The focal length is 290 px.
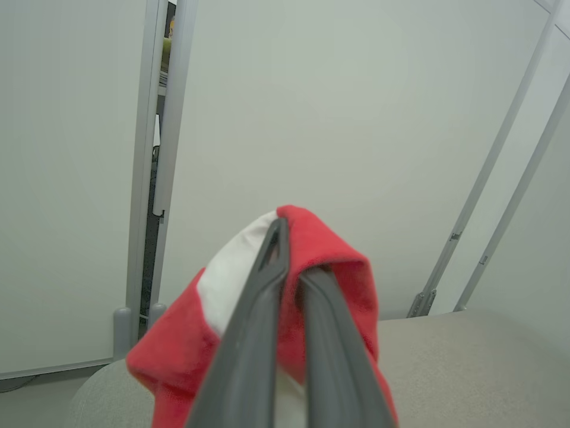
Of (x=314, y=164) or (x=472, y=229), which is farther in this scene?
(x=472, y=229)

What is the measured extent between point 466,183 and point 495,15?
530mm

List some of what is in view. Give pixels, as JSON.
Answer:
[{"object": "white band", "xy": [227, 277]}]

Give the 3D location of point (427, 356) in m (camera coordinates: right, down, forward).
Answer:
(0.294, 0.294, 0.584)

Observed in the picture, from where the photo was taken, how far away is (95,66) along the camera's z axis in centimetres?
48.8

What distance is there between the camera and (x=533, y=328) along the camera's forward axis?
0.841 metres

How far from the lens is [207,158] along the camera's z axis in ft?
2.063

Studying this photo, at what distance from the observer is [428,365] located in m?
0.557

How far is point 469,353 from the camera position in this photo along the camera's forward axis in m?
0.618

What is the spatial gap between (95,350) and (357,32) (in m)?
0.982

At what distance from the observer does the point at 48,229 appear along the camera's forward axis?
562mm

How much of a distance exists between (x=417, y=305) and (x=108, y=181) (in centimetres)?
122.4

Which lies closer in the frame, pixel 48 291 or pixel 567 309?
pixel 48 291

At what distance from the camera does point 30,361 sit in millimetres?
660

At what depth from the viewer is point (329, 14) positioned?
590 millimetres

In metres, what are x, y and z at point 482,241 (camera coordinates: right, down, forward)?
(0.713, 0.097, 1.013)

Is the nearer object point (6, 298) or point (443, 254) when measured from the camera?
point (6, 298)

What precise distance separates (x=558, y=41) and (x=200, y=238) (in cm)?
118.4
